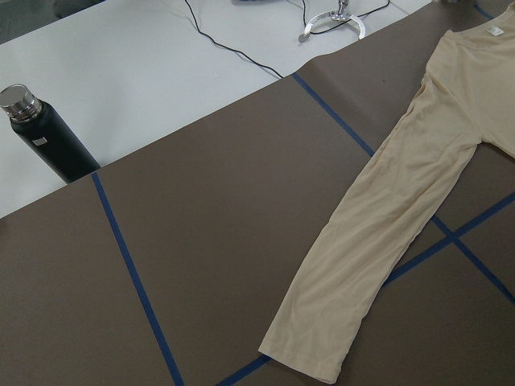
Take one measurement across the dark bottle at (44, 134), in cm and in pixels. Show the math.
Physical size ≈ 7.0 cm
Opposite edges: (31, 148), (61, 118)
Size in pixels = sqrt((61 - 31)^2 + (148 - 118)^2) = 42 px
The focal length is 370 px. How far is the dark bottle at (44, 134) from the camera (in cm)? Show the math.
Depth = focal length * physical size / size in pixels = 370 * 7.0 / 42 = 61.7 cm
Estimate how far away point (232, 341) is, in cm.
47.2
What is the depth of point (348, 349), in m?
0.448
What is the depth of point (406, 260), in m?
0.502
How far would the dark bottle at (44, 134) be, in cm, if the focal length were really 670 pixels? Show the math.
Depth = focal length * physical size / size in pixels = 670 * 7.0 / 42 = 111.7 cm
